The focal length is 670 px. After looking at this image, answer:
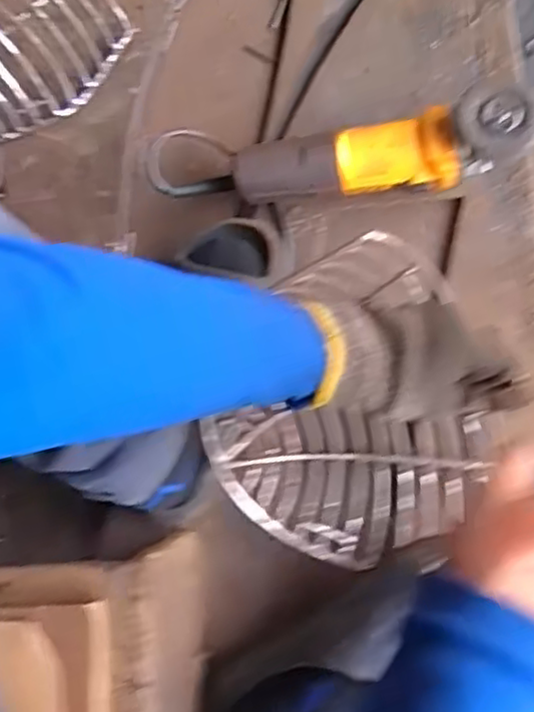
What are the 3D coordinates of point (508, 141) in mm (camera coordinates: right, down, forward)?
(196, -173, 513)

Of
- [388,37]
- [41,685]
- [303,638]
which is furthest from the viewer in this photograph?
[388,37]

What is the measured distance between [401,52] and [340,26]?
0.231 ft

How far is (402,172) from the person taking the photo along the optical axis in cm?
57.1

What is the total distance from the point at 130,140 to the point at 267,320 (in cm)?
38.1

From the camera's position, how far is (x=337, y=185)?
59.6 cm

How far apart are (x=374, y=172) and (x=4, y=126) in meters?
0.383

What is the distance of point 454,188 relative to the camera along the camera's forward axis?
617mm

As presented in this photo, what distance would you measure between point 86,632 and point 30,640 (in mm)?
38

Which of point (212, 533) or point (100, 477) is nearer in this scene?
point (100, 477)

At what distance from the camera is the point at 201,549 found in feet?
2.138

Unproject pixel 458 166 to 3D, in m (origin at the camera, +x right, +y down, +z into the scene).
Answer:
(0.166, -0.164, 0.556)

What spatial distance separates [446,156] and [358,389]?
23.7 centimetres

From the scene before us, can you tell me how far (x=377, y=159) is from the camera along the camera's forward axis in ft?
1.867

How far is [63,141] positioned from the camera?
69.5cm

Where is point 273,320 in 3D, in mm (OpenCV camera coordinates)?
(4, -21, 389)

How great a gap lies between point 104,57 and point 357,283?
0.368m

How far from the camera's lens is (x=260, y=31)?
2.197 ft

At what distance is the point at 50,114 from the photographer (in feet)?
2.241

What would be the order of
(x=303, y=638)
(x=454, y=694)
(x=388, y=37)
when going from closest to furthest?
1. (x=454, y=694)
2. (x=303, y=638)
3. (x=388, y=37)

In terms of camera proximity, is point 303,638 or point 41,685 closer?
point 41,685

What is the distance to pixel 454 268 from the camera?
0.616 meters

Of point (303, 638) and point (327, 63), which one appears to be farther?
point (327, 63)
